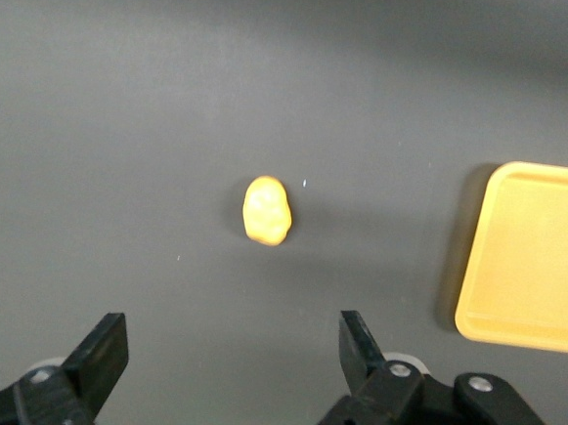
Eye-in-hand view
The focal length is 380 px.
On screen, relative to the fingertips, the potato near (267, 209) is higher.
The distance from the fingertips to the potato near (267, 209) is 34.5 cm.
